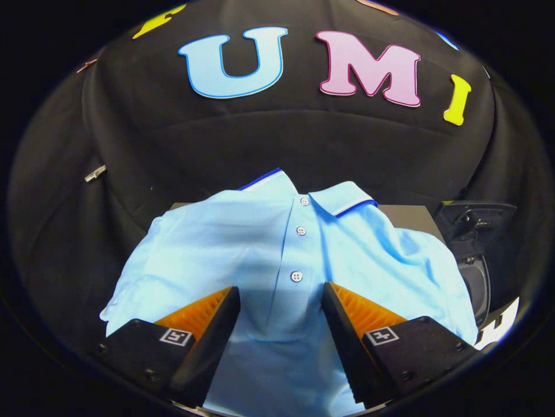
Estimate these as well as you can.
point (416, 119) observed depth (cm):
45.7
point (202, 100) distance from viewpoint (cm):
48.4
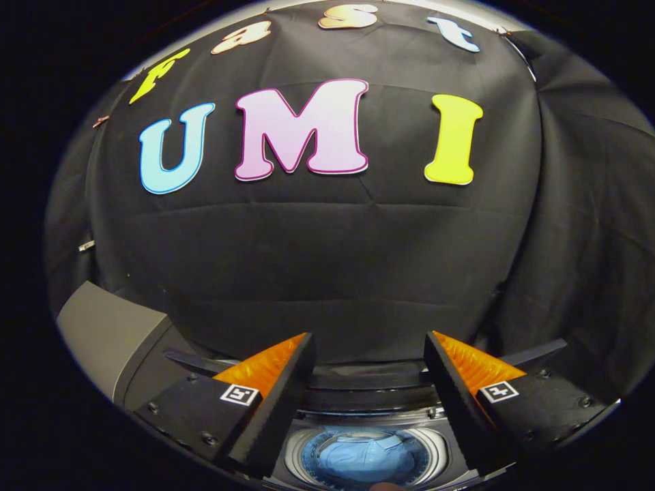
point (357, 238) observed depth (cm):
58.6
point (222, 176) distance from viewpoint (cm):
55.4
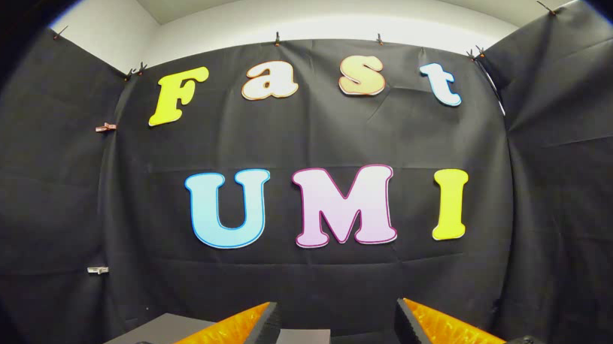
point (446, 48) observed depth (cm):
100.3
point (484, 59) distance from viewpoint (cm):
90.3
